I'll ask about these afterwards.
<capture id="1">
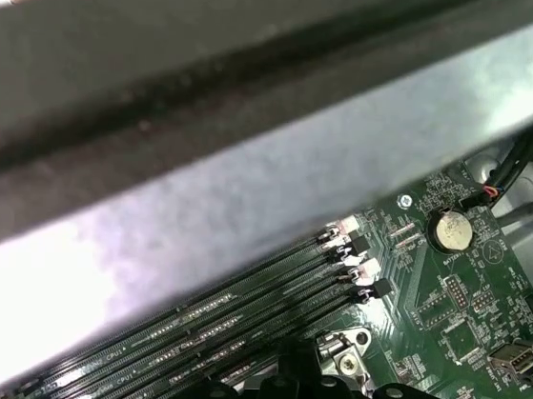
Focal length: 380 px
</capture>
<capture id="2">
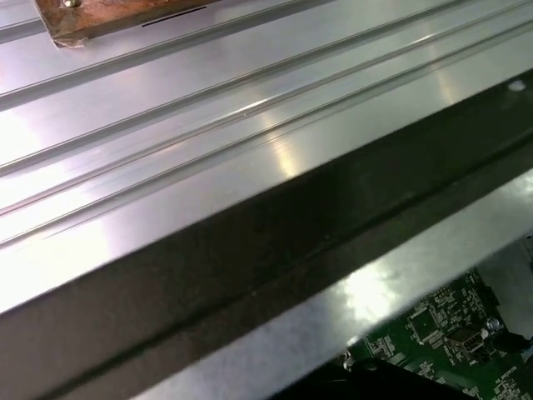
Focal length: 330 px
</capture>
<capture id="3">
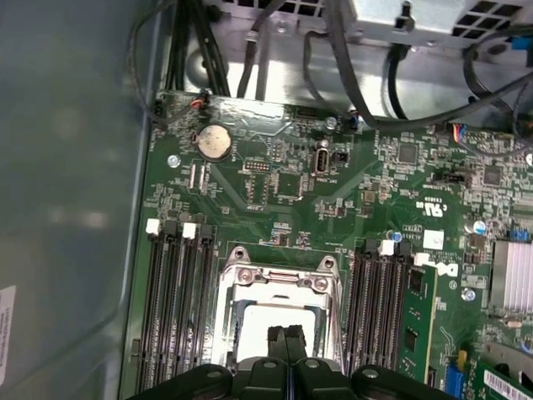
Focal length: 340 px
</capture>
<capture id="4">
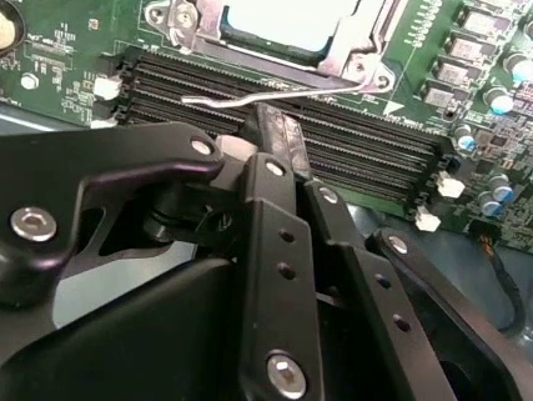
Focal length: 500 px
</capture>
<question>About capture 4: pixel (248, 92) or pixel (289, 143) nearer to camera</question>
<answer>pixel (289, 143)</answer>
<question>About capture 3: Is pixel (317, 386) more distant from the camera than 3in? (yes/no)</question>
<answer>yes</answer>
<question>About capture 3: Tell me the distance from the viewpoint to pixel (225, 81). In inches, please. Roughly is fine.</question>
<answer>9in</answer>
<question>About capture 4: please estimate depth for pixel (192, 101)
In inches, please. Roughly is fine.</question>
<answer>8in</answer>
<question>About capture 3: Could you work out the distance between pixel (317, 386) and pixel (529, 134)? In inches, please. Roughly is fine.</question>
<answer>9in</answer>
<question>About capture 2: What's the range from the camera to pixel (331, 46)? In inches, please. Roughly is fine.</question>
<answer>10in</answer>
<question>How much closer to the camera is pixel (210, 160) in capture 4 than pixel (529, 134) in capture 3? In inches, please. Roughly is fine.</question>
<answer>4in</answer>
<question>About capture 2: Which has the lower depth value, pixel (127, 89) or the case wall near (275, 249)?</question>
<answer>the case wall near (275, 249)</answer>
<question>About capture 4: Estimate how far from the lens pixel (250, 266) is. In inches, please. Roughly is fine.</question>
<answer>3in</answer>
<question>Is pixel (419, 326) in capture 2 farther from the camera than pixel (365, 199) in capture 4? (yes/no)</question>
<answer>no</answer>
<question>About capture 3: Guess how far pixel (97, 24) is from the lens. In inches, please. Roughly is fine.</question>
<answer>5in</answer>
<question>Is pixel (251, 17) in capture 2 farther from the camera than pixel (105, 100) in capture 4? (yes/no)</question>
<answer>yes</answer>
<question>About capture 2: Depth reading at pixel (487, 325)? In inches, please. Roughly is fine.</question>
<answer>8in</answer>
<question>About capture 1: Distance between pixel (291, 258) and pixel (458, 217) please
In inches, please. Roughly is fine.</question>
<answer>3in</answer>
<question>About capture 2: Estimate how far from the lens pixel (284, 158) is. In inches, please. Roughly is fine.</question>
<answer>9in</answer>
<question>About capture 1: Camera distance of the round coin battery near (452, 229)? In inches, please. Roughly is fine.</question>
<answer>7in</answer>
